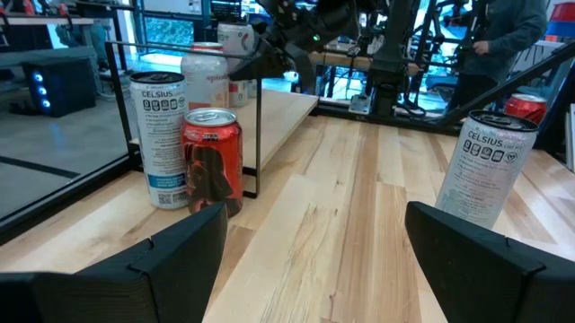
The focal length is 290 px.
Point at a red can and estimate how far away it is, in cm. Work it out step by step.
Location: (212, 142)
Edges: (186, 162), (242, 162)
Size in the image = 242 - 186 = 56 px
Actual size ≈ 5.9 cm
Distance from the camera = focal length * actual size / size in the image = 290 * 5.9 / 56 = 30.6 cm
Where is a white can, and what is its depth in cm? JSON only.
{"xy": [204, 67], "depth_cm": 36.2}
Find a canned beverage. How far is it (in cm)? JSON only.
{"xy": [498, 135], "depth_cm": 25.2}
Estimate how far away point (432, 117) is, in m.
0.748
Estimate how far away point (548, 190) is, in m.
0.524
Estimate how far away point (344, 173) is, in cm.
49.3
